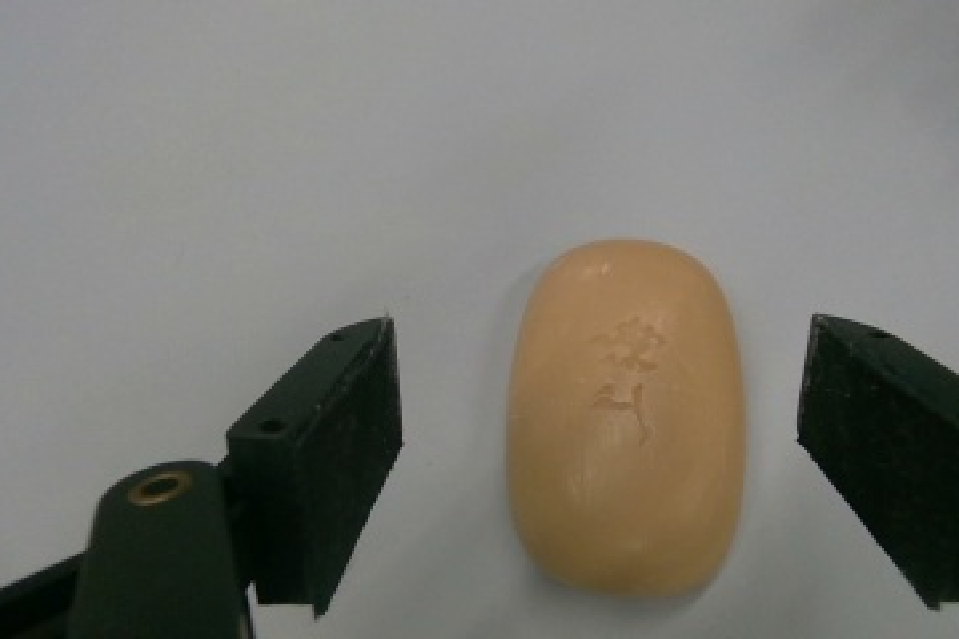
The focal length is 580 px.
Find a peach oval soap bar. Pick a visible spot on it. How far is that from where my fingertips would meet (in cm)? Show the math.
Where the fingertips would meet: pixel (590, 358), depth ~ 11.4 cm
Peach oval soap bar: pixel (627, 411), depth ~ 13.2 cm
Ahead = object depth - fingertip depth = 13.2 - 11.4 = 1.8 cm
Right of the fingertips ~ 1.0 cm
Down from the fingertips ~ 1.3 cm
Straight-line distance = sqrt(ahead**2 + right**2 + down**2) = sqrt(1.8**2 + 1.0**2 + 1.3**2) = 2.4 cm
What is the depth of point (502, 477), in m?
0.152
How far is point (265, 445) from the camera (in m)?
0.065
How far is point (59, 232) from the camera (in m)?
0.197
